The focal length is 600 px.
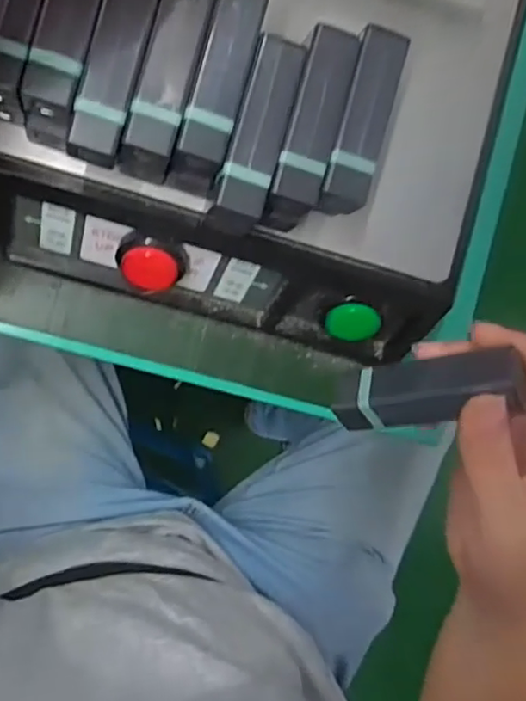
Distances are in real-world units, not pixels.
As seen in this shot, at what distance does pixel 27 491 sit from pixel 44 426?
5.9cm

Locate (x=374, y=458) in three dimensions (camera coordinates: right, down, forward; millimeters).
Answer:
(108, 108, 612)

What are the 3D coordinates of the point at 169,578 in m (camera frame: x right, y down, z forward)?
(-0.070, 0.170, 0.438)

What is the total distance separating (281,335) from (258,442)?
0.722 meters

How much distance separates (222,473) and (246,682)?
76.8 centimetres

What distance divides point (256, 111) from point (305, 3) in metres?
0.113

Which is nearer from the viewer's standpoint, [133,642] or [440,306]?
[133,642]

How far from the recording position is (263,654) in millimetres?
421

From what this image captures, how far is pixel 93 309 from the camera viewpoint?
1.334 feet

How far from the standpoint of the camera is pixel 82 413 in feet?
1.809

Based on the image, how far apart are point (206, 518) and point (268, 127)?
0.367m

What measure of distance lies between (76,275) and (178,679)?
263 millimetres

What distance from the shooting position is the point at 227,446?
114.2 cm

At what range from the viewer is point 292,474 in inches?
25.44

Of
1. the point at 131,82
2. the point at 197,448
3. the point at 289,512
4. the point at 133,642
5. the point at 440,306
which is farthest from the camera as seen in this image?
the point at 197,448

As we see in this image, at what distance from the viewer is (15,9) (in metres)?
0.275

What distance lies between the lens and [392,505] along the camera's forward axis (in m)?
0.608

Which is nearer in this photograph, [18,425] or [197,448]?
[18,425]

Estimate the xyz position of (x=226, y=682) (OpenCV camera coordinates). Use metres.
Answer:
(-0.022, 0.203, 0.360)

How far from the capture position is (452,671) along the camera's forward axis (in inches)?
14.16

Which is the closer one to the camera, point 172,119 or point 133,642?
point 172,119

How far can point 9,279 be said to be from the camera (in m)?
0.393

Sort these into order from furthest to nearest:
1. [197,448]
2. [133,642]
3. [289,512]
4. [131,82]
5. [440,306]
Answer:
[197,448]
[289,512]
[440,306]
[133,642]
[131,82]
